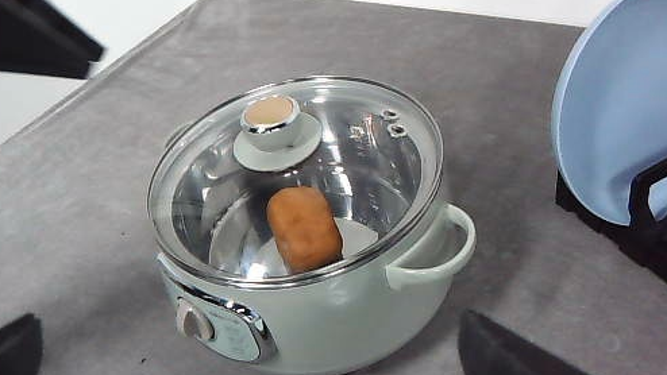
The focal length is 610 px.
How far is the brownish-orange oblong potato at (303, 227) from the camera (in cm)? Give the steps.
True span ≈ 4.9 cm
Opposite edges: (276, 237), (332, 217)
Span in pixels = sqrt((332 - 276)^2 + (237 - 217)^2) = 59 px
Depth = focal length * true span / span in pixels = 610 * 4.9 / 59 = 50.7 cm
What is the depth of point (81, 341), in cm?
59.3
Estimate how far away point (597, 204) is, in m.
0.497
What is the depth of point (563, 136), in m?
0.471
